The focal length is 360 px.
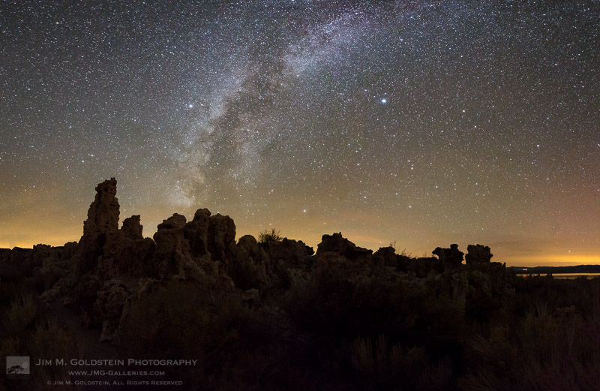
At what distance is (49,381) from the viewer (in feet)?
15.8

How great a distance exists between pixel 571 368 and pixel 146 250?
11294 mm

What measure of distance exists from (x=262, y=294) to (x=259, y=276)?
3.06 feet

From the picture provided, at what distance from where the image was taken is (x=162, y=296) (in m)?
7.86

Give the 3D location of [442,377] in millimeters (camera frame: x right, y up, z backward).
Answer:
(2299, -2937, -5863)

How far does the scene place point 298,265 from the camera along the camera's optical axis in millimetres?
17906

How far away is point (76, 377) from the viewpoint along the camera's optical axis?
17.8 feet

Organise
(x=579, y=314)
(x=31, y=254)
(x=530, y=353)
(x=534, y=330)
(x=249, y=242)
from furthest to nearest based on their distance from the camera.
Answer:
1. (x=31, y=254)
2. (x=249, y=242)
3. (x=579, y=314)
4. (x=534, y=330)
5. (x=530, y=353)

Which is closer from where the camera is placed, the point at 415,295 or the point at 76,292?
the point at 415,295

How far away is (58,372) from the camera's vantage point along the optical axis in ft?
17.3

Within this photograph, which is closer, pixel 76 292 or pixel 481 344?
pixel 481 344

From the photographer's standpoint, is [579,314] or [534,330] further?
[579,314]

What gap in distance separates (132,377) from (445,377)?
5.09 meters

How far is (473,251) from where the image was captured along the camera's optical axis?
16.0 metres

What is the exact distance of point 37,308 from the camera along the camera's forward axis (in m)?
9.48

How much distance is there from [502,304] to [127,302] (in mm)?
10459

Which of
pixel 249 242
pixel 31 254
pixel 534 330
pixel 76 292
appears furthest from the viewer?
pixel 31 254

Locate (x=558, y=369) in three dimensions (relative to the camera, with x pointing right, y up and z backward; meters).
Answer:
(3.10, -2.09, -4.35)

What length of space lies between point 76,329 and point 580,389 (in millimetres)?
11148

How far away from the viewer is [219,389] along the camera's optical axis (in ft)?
17.8

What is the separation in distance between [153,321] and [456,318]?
6144 mm

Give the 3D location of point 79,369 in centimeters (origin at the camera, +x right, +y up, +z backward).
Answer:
(-339, -267, -555)

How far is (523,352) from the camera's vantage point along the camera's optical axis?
538 cm
